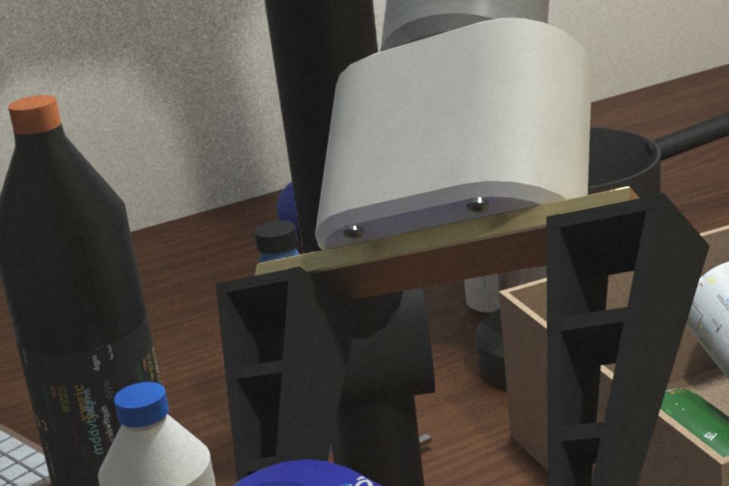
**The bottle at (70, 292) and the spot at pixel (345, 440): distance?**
214 mm

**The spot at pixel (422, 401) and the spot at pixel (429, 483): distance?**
116 mm

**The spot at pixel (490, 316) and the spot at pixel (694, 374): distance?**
171 mm

